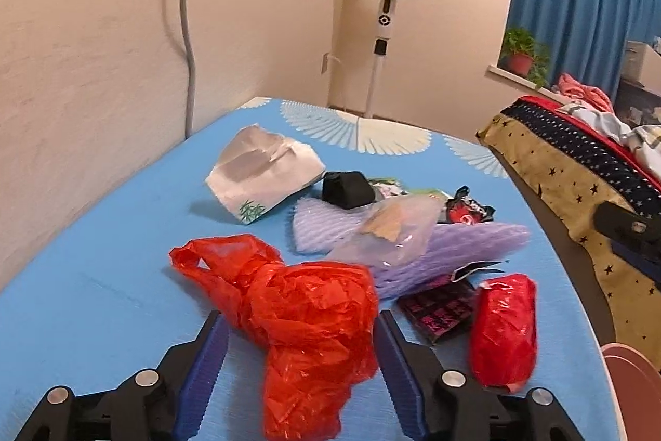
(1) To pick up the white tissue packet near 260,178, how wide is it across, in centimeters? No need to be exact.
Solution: about 8 centimeters
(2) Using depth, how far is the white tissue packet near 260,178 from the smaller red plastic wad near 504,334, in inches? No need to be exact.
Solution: about 8 inches
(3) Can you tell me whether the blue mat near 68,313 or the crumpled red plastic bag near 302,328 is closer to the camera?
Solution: the crumpled red plastic bag
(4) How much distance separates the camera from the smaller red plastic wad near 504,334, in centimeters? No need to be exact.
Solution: about 16 centimeters
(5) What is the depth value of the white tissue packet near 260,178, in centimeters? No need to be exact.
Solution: about 25 centimeters
